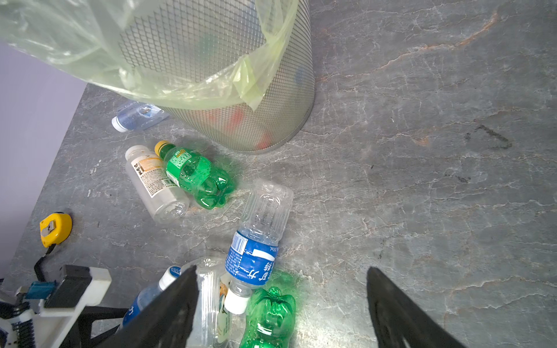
[request] Would shifting the gripper slightly leftward, as seen by the camera, bring it nearer to the back green bottle located at (192,172)?
[reply] Yes
[request] If a tag for the gripper must sit beside it facing the white-labelled bottle located at (165,198), should it go on the gripper's left or right side?
[reply] Left
[request] Which half of the frame is the better place to drop a tool that must not touch the white-labelled bottle located at (165,198), left or right?
[reply] Right
[request] Suppose the picture is rotated 270 degrees clockwise. Is the back green bottle located at (192,172) then in the top or bottom half?
[reply] Bottom
